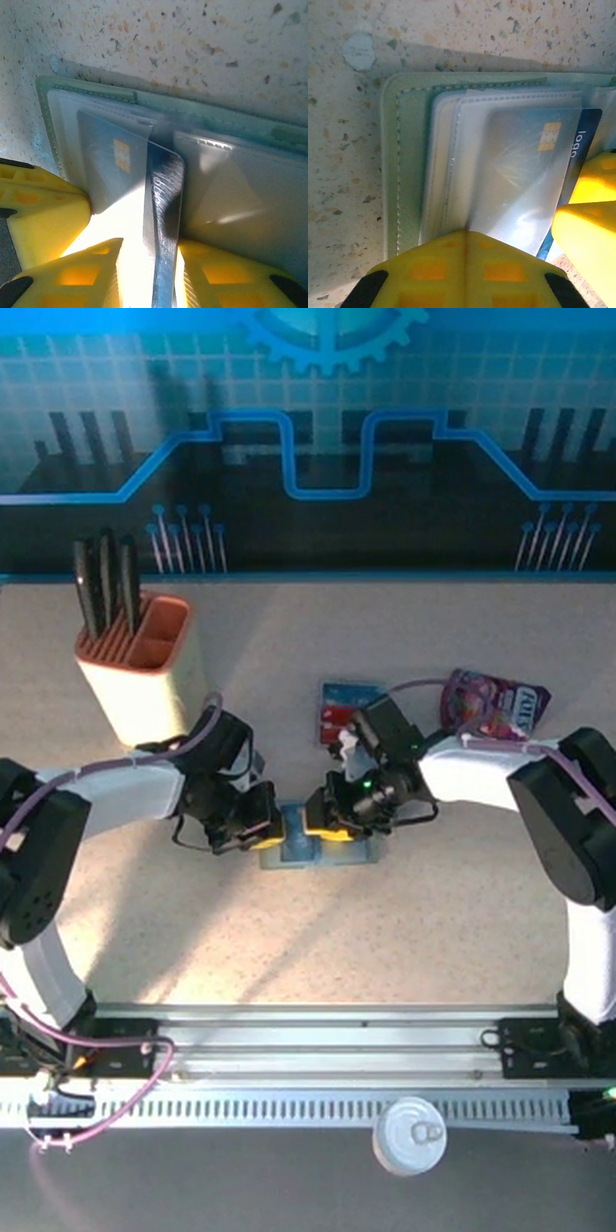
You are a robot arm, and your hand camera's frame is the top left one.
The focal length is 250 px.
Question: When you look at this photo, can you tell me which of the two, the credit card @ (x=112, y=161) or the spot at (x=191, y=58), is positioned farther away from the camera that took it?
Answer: The more distant is the credit card @ (x=112, y=161).

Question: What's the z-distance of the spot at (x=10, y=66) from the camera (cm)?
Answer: Looks like 15.2 cm.

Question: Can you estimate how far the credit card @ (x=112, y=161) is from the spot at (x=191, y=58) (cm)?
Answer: 4.7 cm

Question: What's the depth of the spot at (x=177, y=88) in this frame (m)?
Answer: Close to 0.076 m.

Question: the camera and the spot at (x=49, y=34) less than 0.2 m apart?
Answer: yes

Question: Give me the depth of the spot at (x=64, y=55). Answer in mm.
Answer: It's roughly 110 mm from the lens.

